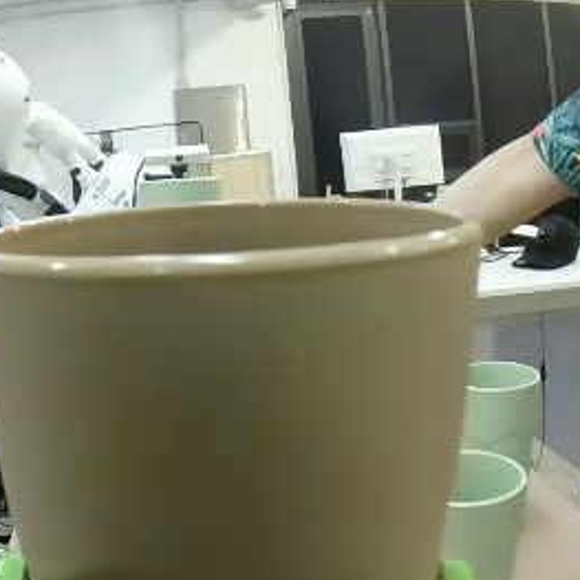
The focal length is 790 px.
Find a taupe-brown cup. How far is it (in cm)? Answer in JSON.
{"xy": [228, 380], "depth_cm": 8.3}
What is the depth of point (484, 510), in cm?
47.2
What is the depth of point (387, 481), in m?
0.092
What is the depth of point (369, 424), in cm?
8.8
